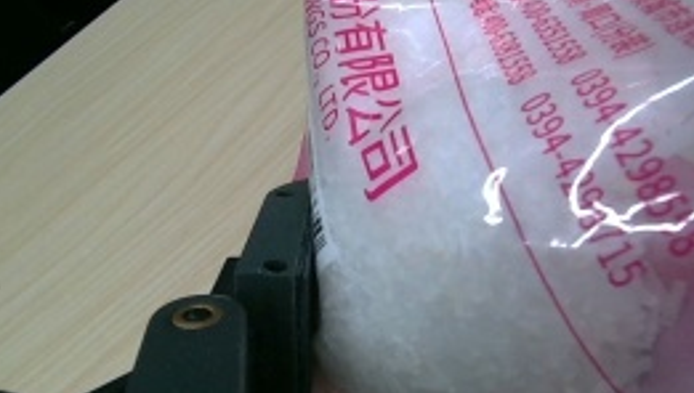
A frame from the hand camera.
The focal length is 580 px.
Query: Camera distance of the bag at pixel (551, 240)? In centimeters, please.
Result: Approx. 6.2 centimeters.
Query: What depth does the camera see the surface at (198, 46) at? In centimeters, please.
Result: Approx. 36.4 centimeters.
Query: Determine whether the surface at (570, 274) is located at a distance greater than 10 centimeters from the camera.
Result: No.
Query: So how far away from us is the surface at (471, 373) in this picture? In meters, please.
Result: Approx. 0.067 meters.
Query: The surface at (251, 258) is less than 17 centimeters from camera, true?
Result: Yes.
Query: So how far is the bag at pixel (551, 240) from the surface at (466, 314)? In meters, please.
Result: Approx. 0.013 meters.
